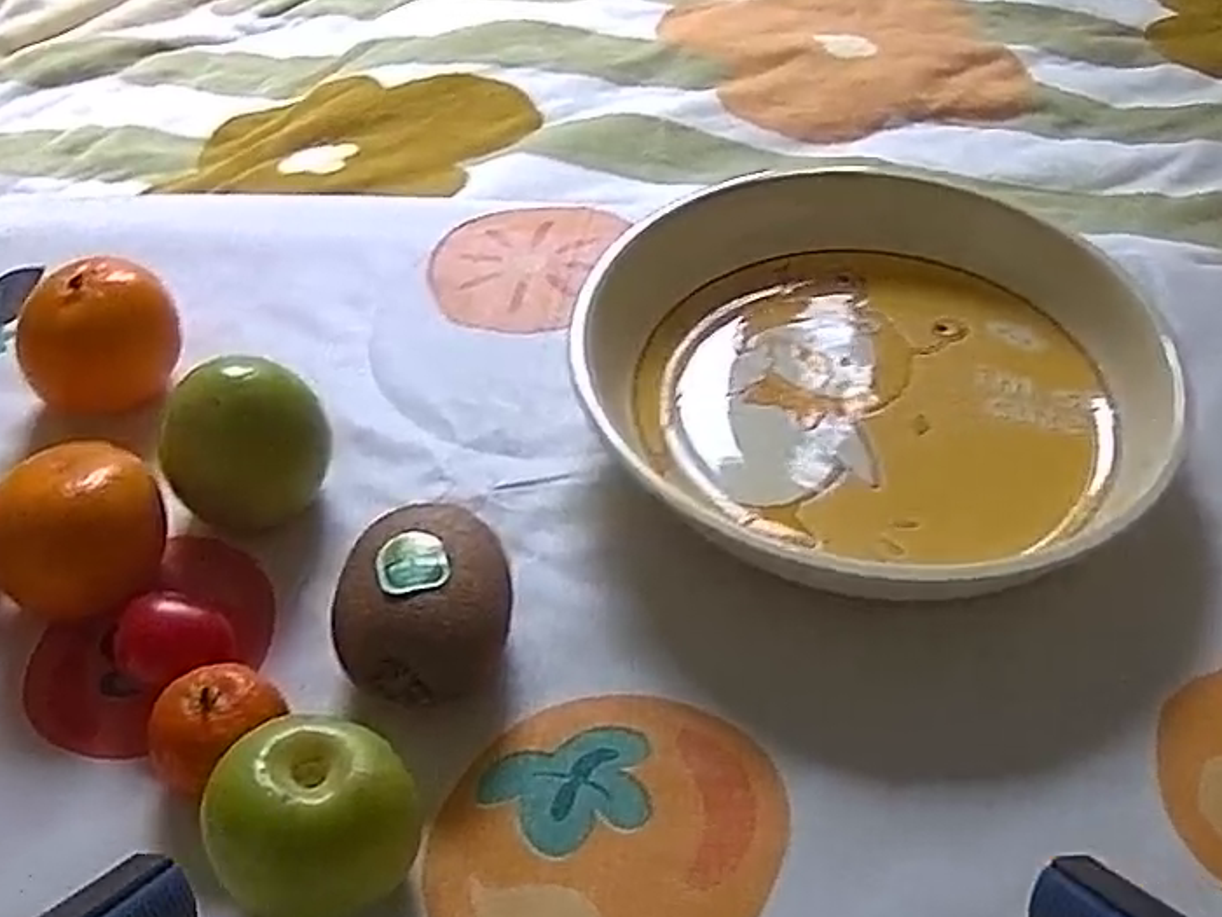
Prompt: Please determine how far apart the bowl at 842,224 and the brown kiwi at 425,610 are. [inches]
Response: 9.3 inches

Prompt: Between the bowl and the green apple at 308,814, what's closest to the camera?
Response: the green apple

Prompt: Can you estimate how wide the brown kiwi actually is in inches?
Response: 1.9 inches

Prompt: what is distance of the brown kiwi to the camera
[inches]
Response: 13.3 inches

